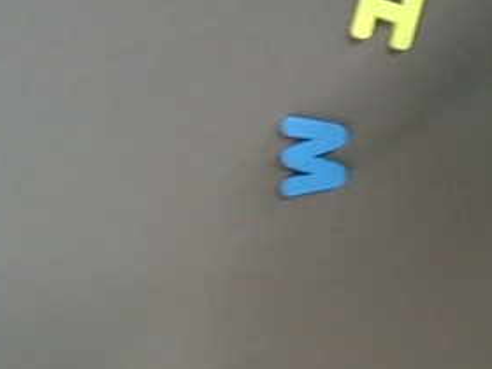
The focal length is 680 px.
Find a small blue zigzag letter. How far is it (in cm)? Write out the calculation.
Pixel: (320, 176)
Endpoints: (312, 191), (315, 119)
Span in the image = sqrt((315 - 312)**2 + (191 - 119)**2) = 72 px
Real span ~ 3.5 cm
Distance = focal length * real span / span in the image = 680 * 3.5 / 72 = 33.1 cm
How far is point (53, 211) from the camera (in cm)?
32.3
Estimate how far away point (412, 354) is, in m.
0.367
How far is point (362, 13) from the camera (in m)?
0.319
